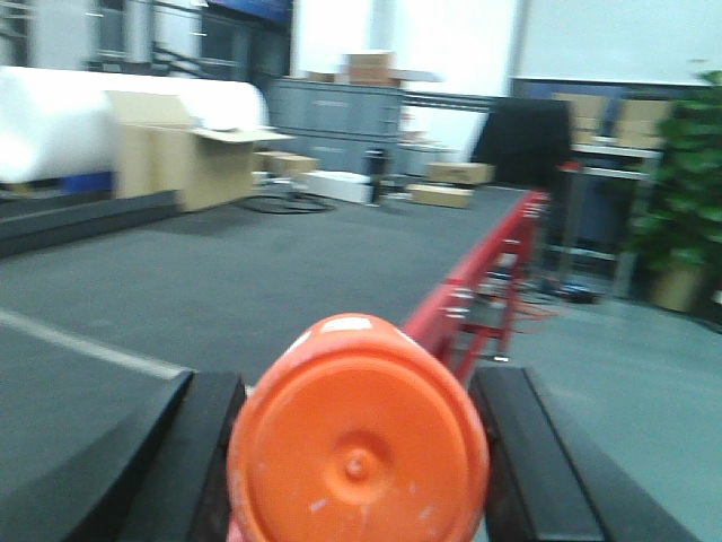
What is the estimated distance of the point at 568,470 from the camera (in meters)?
0.084

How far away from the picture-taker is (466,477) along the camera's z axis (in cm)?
9.1

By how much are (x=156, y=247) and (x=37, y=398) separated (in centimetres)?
61.1

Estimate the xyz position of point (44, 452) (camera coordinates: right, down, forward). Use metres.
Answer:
(-0.312, 0.212, 0.578)

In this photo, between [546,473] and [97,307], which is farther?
[97,307]

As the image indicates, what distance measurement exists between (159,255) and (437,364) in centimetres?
119.5

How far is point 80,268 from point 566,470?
46.30 inches

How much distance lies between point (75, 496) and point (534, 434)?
2.72 inches

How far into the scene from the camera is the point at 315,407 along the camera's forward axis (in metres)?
0.095

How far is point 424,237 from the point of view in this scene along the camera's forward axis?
1.566 metres

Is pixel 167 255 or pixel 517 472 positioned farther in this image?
pixel 167 255

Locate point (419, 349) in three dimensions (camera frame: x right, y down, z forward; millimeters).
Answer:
(13, 18, 100)

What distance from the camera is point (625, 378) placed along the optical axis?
3.392 m

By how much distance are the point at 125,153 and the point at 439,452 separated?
64.17 inches

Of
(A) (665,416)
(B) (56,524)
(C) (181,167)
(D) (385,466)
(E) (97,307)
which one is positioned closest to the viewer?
(B) (56,524)

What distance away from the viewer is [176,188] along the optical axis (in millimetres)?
1597

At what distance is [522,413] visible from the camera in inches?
3.83

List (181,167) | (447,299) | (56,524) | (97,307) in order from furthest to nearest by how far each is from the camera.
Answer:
(181,167) > (447,299) > (97,307) > (56,524)

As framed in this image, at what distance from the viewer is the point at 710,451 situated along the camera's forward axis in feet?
8.915

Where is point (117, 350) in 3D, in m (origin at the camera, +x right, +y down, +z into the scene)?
(-0.331, 0.150, 0.806)

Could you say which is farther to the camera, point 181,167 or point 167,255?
point 181,167

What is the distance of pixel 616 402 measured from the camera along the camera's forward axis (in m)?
3.119

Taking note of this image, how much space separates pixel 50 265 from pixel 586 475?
1221 mm
